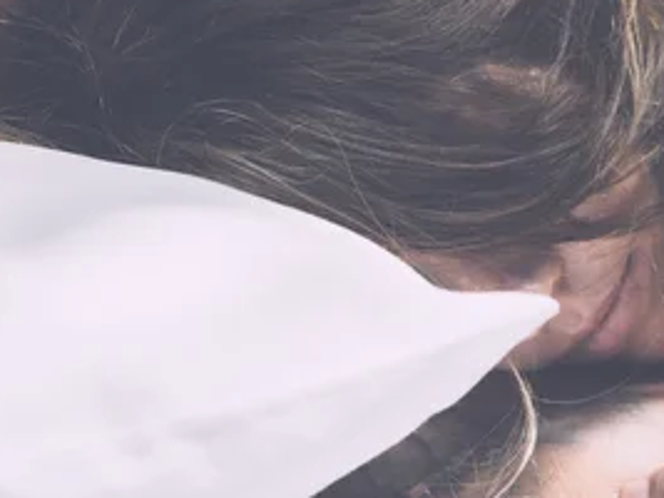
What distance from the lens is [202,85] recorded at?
2.81 ft

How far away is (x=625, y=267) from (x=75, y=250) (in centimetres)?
41

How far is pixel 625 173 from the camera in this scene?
2.93 feet

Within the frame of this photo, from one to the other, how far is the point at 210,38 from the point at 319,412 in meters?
0.32

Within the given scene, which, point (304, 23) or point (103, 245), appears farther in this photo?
point (304, 23)

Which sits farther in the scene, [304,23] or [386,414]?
[304,23]

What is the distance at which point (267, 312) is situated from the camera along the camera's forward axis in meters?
0.62

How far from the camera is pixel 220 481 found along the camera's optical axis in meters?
0.60

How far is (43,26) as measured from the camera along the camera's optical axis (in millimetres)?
937

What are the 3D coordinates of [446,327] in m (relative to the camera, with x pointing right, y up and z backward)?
(0.04, -0.03, -0.62)

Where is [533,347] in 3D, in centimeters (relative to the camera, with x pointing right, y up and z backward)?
(12, -6, -93)

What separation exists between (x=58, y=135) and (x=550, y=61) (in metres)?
0.28

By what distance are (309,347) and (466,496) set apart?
261 millimetres

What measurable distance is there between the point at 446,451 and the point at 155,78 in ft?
0.84

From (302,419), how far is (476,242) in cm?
28

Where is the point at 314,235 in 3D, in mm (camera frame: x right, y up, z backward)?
(-7, 6, -656)

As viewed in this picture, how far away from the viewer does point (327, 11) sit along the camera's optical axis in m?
0.85

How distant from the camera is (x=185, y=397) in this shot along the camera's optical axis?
0.58 m

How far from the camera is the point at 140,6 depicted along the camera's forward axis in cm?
89

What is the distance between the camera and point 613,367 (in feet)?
3.18

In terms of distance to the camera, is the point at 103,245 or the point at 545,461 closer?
the point at 103,245
